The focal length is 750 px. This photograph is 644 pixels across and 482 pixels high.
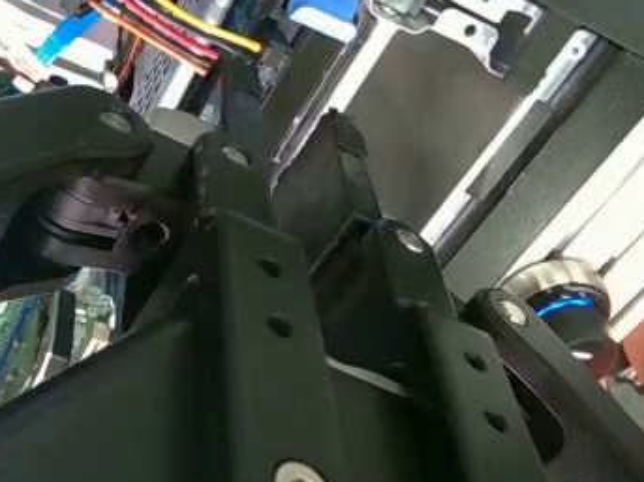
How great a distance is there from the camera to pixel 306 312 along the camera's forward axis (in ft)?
0.28

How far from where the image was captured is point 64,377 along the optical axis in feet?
0.23

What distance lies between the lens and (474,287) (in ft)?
0.72

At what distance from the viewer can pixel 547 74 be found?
18.9cm

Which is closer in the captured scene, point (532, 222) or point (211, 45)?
point (211, 45)

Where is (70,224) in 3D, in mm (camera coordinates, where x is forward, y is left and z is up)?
(103, 36, 2)

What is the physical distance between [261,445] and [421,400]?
3.0 cm

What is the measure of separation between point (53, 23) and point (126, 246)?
247mm

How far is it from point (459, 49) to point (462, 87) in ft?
0.06

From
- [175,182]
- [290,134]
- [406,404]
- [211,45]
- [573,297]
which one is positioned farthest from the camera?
[573,297]

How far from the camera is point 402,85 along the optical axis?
0.958 feet

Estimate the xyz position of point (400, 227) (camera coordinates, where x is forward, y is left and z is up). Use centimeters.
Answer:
(12.7, -1.3, 0.2)

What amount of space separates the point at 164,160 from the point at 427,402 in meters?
0.06

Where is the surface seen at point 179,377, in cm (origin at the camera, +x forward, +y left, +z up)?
(7.8, 1.5, -1.4)

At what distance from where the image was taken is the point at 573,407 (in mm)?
110

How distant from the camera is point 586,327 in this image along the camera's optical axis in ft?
1.51

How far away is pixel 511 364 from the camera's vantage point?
117 millimetres

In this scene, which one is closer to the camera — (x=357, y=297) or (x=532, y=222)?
(x=357, y=297)

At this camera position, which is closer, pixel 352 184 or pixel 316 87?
pixel 352 184

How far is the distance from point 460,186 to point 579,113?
35mm

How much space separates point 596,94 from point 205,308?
13.7 centimetres

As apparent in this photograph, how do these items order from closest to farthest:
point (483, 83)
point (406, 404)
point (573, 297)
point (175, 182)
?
point (406, 404) → point (175, 182) → point (483, 83) → point (573, 297)

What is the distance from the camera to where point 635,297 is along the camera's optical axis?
1.687 ft
